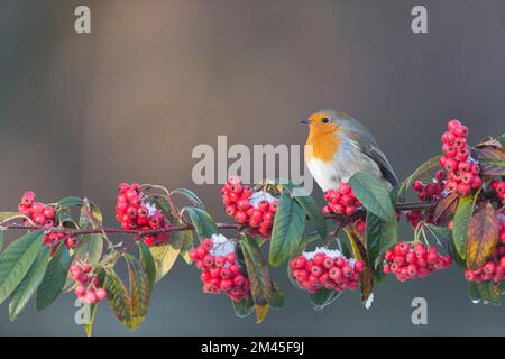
> What's the depth of the green leaf at (x=257, y=276) in this frame?
about 90.2 centimetres
> Estimate the real-world distance between the cluster of red berries at (x=326, y=270) and the green leaf at (x=257, y=276).
about 6.1 centimetres
> please estimate depth for the spot at (x=98, y=279)
about 92.8 centimetres
